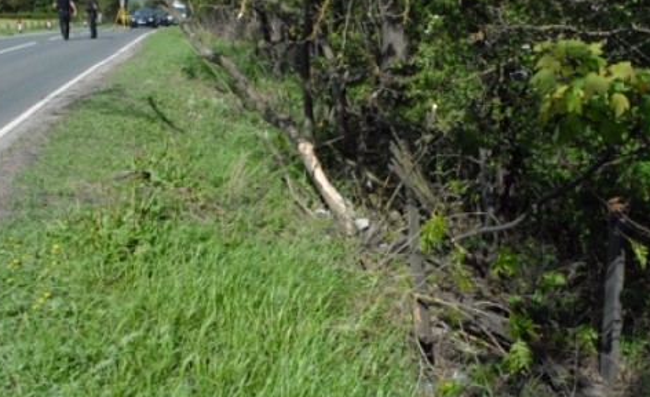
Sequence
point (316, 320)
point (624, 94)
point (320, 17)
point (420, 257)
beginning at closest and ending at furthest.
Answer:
point (624, 94) → point (316, 320) → point (420, 257) → point (320, 17)

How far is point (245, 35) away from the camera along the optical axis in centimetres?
1984

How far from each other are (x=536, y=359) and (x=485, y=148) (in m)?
2.01

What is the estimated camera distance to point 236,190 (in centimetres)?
740

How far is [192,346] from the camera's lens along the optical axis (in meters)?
4.38

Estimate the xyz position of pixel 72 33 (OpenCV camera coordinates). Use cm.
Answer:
(-1232, -803, 4255)

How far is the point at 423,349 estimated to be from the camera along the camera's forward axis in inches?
204

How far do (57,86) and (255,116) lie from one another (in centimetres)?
576

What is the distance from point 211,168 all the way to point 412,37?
2242 millimetres

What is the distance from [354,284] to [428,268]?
36.6 inches

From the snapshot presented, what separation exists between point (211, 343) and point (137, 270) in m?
1.08

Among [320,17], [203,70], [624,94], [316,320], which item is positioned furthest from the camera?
[203,70]

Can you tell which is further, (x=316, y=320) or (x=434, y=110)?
(x=434, y=110)

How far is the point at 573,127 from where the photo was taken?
3.54 m

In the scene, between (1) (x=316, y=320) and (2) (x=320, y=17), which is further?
(2) (x=320, y=17)

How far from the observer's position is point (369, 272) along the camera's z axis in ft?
19.2

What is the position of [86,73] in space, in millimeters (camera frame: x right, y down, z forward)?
(-4826, -2519, 17585)

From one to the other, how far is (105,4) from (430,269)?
5342cm

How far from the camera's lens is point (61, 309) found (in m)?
4.69

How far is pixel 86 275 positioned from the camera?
5180 mm

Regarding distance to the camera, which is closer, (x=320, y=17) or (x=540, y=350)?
(x=540, y=350)

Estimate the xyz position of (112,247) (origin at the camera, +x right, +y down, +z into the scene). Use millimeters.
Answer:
(-1370, 318, 5556)

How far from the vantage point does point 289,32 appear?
9599 mm
